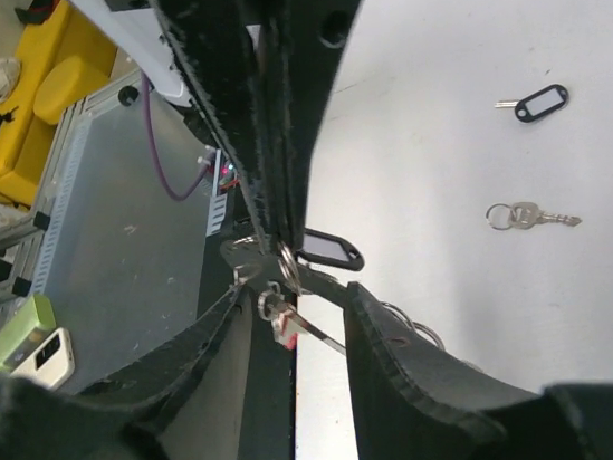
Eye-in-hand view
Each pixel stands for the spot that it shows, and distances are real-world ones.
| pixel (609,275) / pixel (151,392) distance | 0.375 m. |
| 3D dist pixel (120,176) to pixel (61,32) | 2.231 m. |
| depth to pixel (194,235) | 0.614 m. |
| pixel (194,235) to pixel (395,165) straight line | 0.271 m. |
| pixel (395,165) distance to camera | 0.498 m. |
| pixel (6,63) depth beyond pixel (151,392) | 2.395 m. |
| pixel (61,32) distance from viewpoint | 2.526 m. |
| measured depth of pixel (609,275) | 0.353 m. |
